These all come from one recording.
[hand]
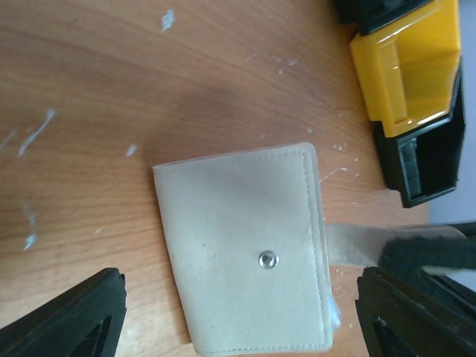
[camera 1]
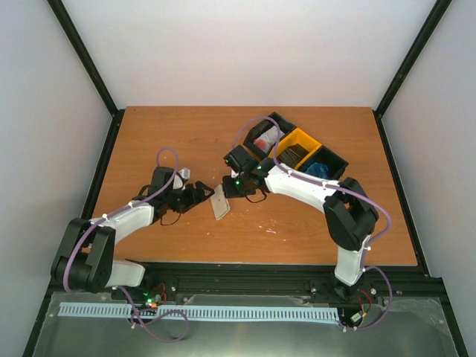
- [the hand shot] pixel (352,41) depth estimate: 306 millimetres
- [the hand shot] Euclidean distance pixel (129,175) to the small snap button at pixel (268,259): 76 millimetres
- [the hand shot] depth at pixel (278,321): 142 millimetres
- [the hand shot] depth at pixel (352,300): 338 millimetres
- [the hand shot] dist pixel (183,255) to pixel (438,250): 112 millimetres
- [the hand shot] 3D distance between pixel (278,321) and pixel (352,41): 290 millimetres
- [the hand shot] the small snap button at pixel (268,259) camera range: 138 millimetres
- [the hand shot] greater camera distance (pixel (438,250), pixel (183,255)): pixel (183,255)
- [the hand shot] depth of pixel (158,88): 146 millimetres
